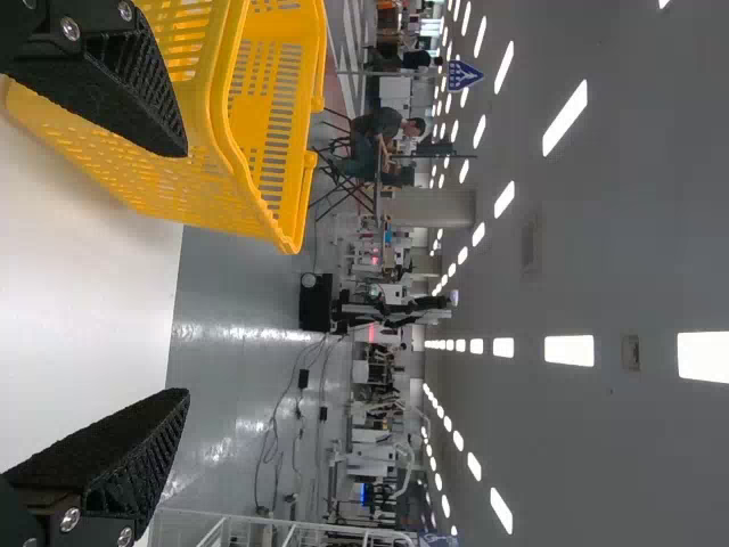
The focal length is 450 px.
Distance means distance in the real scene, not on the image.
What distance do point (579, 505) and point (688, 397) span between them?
1870mm

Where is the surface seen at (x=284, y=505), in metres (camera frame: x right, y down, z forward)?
(-0.806, 2.220, 4.211)

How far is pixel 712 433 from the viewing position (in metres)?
2.397

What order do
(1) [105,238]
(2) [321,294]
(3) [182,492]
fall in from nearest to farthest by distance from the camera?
1. (1) [105,238]
2. (3) [182,492]
3. (2) [321,294]

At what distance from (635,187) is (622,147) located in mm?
412

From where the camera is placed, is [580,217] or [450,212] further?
[450,212]

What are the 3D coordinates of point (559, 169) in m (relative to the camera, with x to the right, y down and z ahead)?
(2.017, -1.081, 4.741)

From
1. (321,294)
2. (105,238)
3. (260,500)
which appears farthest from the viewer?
(321,294)

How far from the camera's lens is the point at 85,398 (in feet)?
1.492

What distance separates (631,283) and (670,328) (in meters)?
0.551

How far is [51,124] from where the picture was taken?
33.8cm

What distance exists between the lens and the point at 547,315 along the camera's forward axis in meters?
4.922

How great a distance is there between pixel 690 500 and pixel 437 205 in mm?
5222

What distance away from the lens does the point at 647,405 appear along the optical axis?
9.843 feet

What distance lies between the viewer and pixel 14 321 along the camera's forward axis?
0.365 m

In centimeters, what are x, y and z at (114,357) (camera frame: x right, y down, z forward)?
(-28.5, 9.7, 49.7)

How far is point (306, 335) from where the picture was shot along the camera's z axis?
4958mm

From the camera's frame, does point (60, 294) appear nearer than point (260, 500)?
Yes

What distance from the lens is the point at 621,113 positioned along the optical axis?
3528mm

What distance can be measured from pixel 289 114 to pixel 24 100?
0.290 metres

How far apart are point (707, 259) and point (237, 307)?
2766 millimetres

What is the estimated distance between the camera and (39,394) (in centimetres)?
39.5
